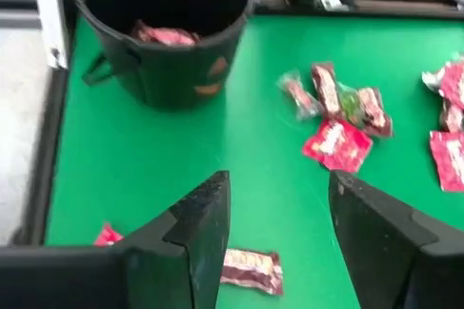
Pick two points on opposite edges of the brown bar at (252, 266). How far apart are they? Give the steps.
Real span ≈ 3.3 cm
Opposite edges: (251, 287), (254, 251)
Span in pixels = √((254 − 251)² + (287 − 251)²) = 36 px
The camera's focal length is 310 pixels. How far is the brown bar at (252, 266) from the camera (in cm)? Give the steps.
Depth = focal length × real span / span in pixels = 310 × 3.3 / 36 = 28.4 cm
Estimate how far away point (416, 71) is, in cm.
51.3
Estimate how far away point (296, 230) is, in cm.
34.7
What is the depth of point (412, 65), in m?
0.52
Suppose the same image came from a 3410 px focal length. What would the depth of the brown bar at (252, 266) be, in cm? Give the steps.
Depth = focal length × real span / span in pixels = 3410 × 3.3 / 36 = 312.6 cm
